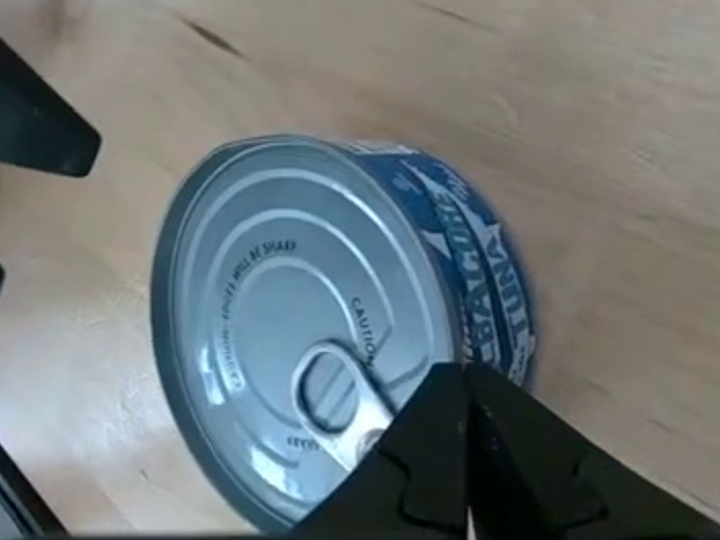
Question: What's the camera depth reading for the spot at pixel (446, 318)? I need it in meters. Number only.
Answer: 0.106

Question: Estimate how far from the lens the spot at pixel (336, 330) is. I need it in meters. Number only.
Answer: 0.122

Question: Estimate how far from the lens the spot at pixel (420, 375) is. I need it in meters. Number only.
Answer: 0.111

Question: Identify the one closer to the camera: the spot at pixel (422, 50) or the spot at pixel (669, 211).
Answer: spot at pixel (669, 211)

